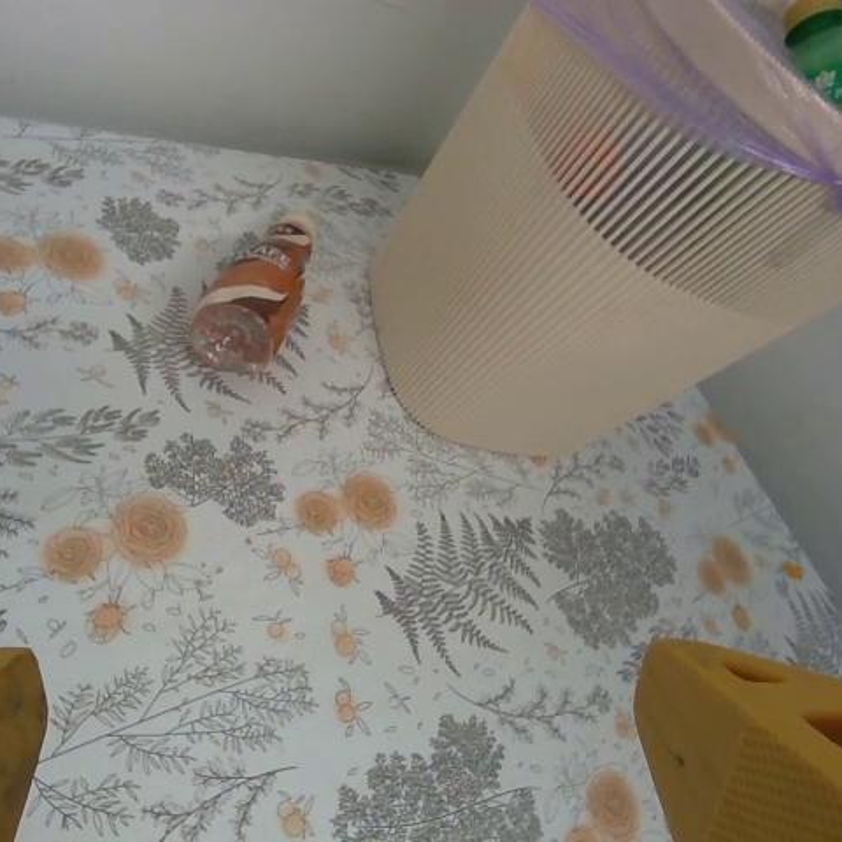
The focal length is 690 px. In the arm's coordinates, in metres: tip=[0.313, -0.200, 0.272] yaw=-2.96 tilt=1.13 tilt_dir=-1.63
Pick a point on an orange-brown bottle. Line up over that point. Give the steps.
Orange-brown bottle: pixel (249, 313)
Spot straight below the gripper: (62, 840)
Gap right in the picture ≈ 0.042 m
Gap up in the picture ≈ 0.265 m
Picture right, in the arm's axes = (cos(yaw), sin(yaw)) = (cos(-2.96), sin(-2.96)) = (-0.984, -0.181)
Picture up, in the arm's axes = (-sin(yaw), cos(yaw)) = (0.181, -0.984)
Move = gap right * picture right + gap up * picture up = 0.042 * (-0.984, -0.181) + 0.265 * (0.181, -0.984) = (0.007, -0.268) m
New position = tip + move = (0.313, -0.200) + (0.007, -0.268) = (0.320, -0.468) m
Length of the move = sqrt(0.007^2 + (-0.268)^2) = 0.268 m
Lined up to begin with (within 0.02 m)? 0.268 >= 0.02, so no
